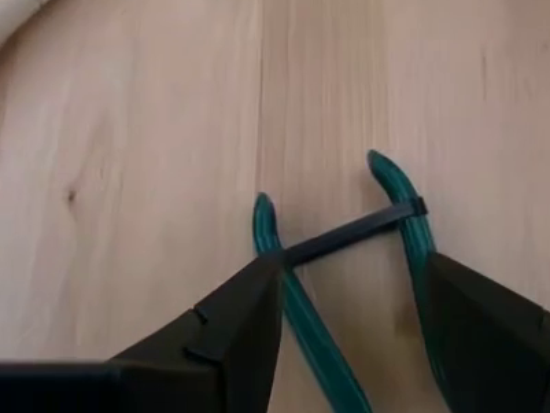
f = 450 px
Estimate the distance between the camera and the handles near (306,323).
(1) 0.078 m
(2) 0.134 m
2
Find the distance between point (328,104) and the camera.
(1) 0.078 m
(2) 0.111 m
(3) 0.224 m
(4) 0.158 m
4
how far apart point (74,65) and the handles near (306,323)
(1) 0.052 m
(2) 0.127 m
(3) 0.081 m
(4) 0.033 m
2
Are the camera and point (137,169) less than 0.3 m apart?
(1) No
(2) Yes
2
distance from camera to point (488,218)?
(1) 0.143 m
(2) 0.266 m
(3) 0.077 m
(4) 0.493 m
1
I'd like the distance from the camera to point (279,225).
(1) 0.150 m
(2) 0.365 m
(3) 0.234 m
1
